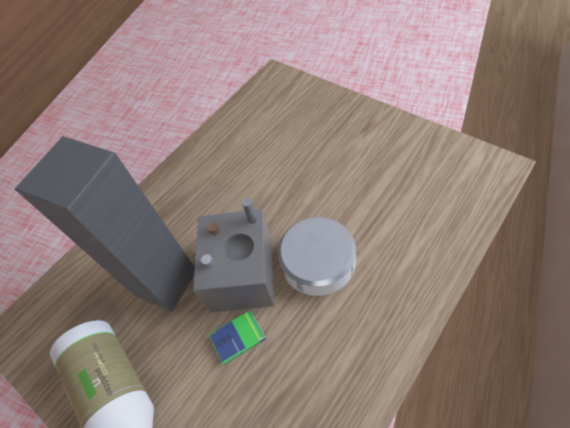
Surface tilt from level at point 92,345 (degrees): 30
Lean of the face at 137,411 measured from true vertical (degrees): 33
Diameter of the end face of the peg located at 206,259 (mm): 11
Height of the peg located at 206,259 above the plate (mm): 11
